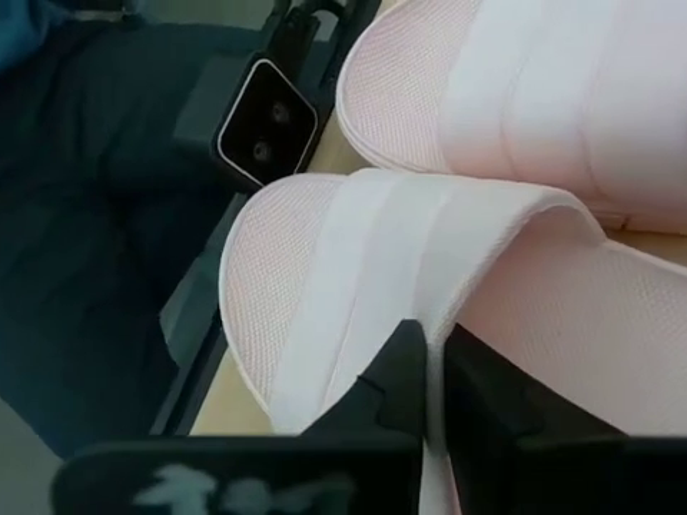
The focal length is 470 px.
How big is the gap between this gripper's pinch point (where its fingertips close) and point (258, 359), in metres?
0.06

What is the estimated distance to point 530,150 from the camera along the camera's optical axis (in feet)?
0.42

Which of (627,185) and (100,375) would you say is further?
(100,375)

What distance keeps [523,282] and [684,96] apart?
64 millimetres

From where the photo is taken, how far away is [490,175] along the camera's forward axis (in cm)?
14.1

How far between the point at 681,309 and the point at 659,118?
2.23 inches

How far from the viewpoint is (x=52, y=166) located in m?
0.47

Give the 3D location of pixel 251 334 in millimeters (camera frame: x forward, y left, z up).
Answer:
(149, 29, -24)

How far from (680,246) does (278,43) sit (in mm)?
167

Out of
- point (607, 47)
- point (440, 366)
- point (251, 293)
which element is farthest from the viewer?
point (251, 293)

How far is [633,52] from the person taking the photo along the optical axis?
0.11m

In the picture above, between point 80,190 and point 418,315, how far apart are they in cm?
47.0

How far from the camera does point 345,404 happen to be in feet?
0.21

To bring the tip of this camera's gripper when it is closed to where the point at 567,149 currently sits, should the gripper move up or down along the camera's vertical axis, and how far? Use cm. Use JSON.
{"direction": "up", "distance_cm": 4.9}

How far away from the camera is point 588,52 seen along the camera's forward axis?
0.12 m

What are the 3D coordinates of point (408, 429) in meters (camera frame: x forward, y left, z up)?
(0.058, -0.008, -0.022)

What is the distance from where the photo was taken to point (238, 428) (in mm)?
185

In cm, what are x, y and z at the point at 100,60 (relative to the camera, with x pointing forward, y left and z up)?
(48.3, 24.0, 19.5)

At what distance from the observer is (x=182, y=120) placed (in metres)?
0.18

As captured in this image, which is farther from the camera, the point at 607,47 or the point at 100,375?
the point at 100,375

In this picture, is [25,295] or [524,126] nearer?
[524,126]

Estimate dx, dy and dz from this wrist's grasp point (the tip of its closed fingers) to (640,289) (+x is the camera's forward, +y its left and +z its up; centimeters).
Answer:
(2.2, -6.7, 1.0)

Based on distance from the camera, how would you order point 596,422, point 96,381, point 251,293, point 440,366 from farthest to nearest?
point 96,381 > point 251,293 > point 440,366 > point 596,422

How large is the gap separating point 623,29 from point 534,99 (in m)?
0.03

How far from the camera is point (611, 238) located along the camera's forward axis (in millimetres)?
145

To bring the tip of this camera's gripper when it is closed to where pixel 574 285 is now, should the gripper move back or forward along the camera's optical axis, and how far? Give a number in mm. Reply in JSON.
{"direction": "forward", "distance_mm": 28}

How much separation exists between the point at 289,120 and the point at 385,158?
5.1 cm
